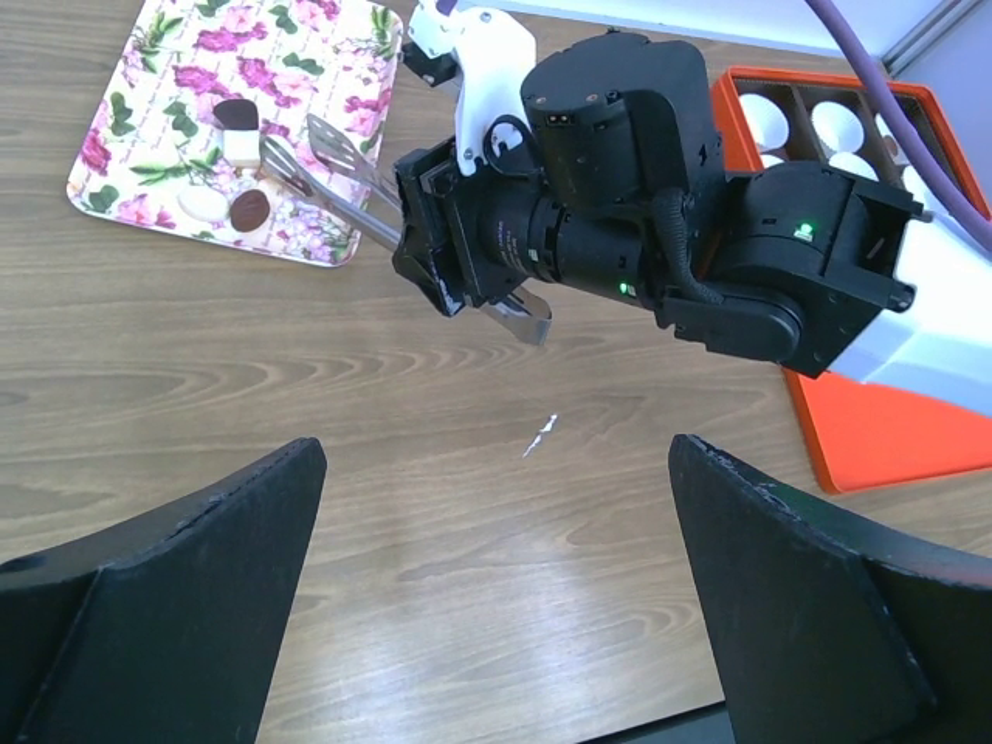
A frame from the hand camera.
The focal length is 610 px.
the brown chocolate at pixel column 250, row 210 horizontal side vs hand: left
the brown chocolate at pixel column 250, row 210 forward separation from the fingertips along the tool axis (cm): 32.8
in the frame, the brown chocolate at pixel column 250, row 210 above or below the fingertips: above
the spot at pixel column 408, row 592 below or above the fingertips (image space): below
